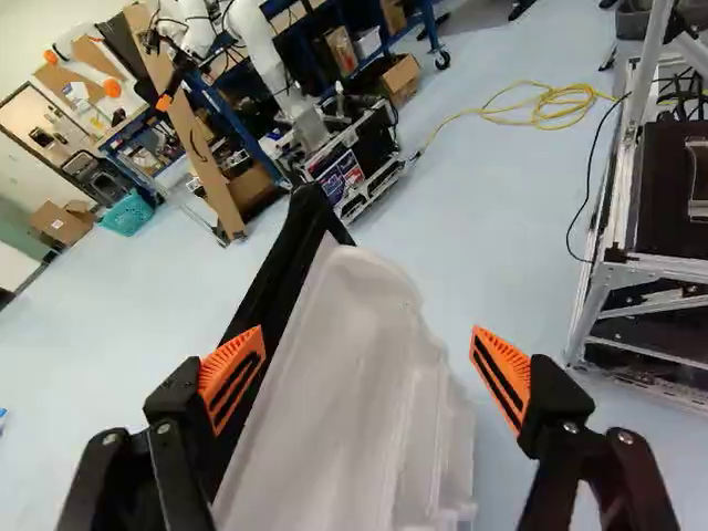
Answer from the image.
- the pale floor at (486, 209) camera depth: 4.0 ft.
- the point at (306, 160) camera distance: 4.0 ft.
- distance camera to the point at (528, 174): 4.1 ft.
- depth of the point at (274, 218): 6.6 ft.
- the point at (485, 176) vs the point at (591, 13) farther: The point at (591, 13).
- the point at (488, 209) camera depth: 4.0 ft.
- the point at (383, 239) observed depth: 4.5 ft.
